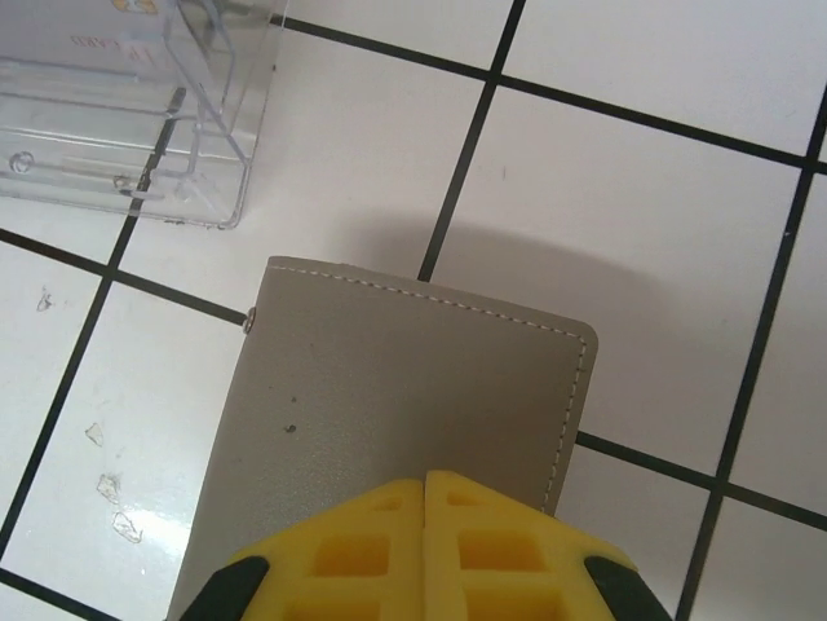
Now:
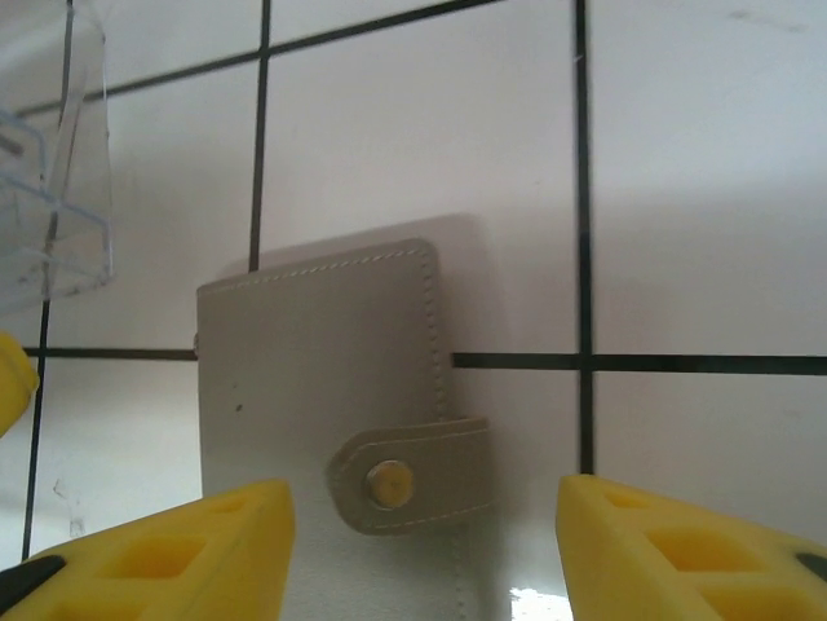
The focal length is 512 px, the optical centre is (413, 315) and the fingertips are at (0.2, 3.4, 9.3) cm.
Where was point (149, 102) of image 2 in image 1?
[341, 59]
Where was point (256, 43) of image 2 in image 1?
[487, 64]
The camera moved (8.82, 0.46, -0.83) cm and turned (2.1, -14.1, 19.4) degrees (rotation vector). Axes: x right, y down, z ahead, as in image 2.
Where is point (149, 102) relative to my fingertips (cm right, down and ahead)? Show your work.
Same point in image 1: (341, 59)
Lens distortion: small
Without the rotation = (341, 59) rotated by (-2.1, 14.1, -19.4) degrees = (391, 103)
Disparity in x = 391 − 149 = 242 px
Pixels from centre = 391 − 413 = -22 px
Depth = (focal length × move right − pixels from centre × move ahead) ÷ disparity = (512 × 8.82 − (-22) × (-0.83)) ÷ 242 = (4515.84 − 18.26) ÷ 242 = 4497.58 ÷ 242 = 18.6 cm
Right of the camera = (x − centre x) × depth ÷ focal length = (149 − 413) × 18.6 ÷ 512 = -9.6 cm
Down from the camera = (y − centre y) × depth ÷ focal length = (102 − 315) × 18.6 ÷ 512 = -7.7 cm
From the fingertips = (right, down, depth) − fingertips = (-9.6, -7.7, 18.6) − (0.2, 3.4, 9.3) = (-9.8, -11.1, 9.3) cm
Between the fingers? no
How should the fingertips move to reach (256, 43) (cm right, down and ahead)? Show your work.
Same point in image 1: (487, 64)
Lens distortion: small
Without the rotation = (487, 64) rotated by (-2.1, 14.1, -19.4) degrees = (528, 44)
Disparity in x = 528 − 256 = 272 px
Pixels from centre = 528 − 413 = 115 px
Depth = (focal length × move right − pixels from centre × move ahead) ÷ disparity = (512 × 8.82 − 115 × (-0.83)) ÷ 272 = (4515.84 − (-95.45)) ÷ 272 = 4611.29 ÷ 272 = 17.0 cm
Right of the camera = (x − centre x) × depth ÷ focal length = (256 − 413) × 17.0 ÷ 512 = -5.2 cm
Down from the camera = (y − centre y) × depth ÷ focal length = (43 − 315) × 17.0 ÷ 512 = -9.0 cm
From the fingertips = (right, down, depth) − fingertips = (-5.2, -9.0, 17.0) − (0.2, 3.4, 9.3) = (-5.4, -12.4, 7.7) cm
Between the fingers? no
